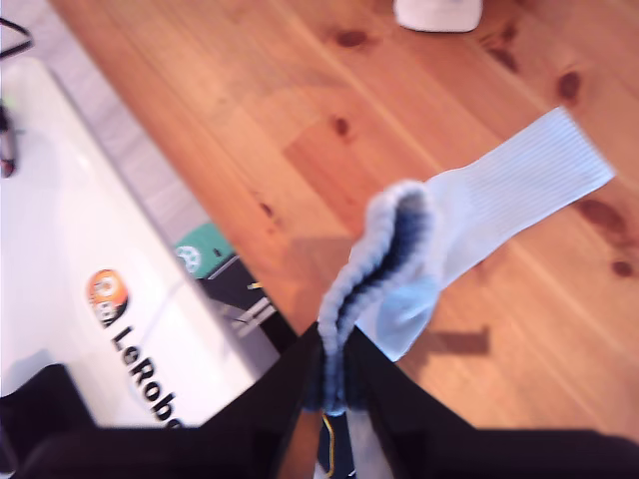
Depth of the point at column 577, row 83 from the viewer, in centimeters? 36.1
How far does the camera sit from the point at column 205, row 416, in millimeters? 352
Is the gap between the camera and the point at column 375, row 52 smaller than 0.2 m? nope
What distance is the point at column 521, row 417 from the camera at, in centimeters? 32.6
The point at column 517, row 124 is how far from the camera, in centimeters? 36.5
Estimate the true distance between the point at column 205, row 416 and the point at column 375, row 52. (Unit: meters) 0.338
